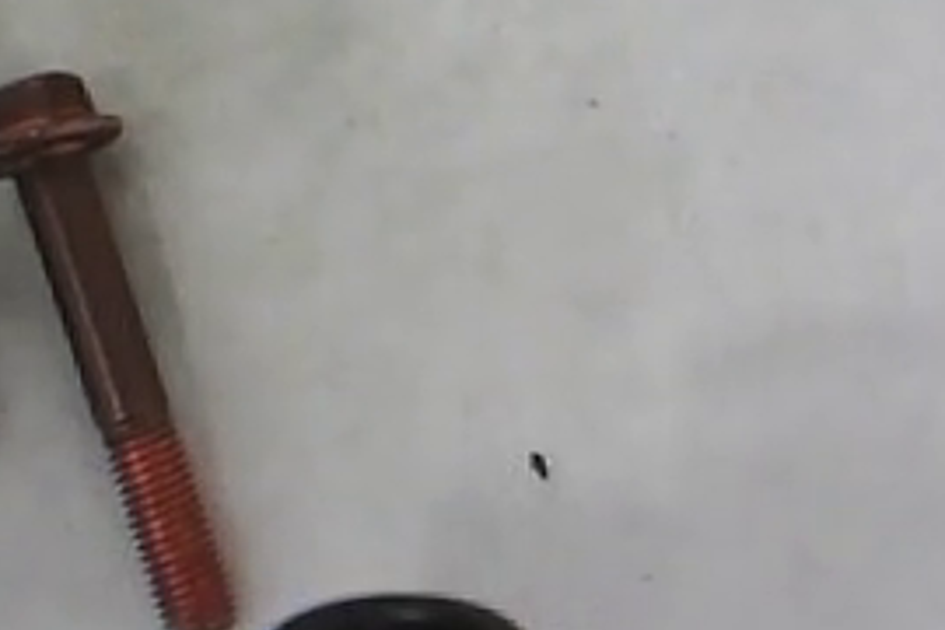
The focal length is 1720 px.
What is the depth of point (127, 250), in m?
0.217
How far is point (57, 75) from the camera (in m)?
0.208
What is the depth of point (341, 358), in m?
0.214
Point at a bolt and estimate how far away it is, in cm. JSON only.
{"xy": [36, 127], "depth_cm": 20.6}
